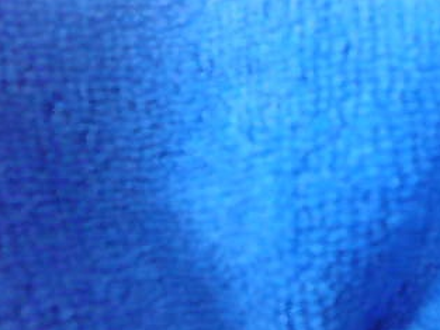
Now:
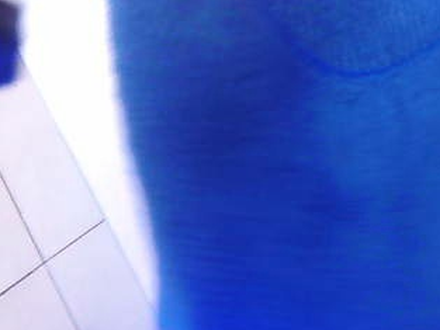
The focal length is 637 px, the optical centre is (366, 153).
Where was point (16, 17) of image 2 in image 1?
out of view
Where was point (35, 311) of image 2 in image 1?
out of view
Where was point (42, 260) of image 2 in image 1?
out of view
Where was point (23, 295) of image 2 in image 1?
out of view
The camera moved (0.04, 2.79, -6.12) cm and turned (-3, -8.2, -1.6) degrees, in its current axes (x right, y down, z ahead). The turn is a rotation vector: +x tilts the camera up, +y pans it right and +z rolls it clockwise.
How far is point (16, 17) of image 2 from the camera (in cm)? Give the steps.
Same point in image 1: out of view, so can't triangulate
Depth by eye ≈ 8.3 cm
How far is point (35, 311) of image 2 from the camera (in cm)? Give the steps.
Same point in image 1: out of view, so can't triangulate
Depth by eye ≈ 110.7 cm
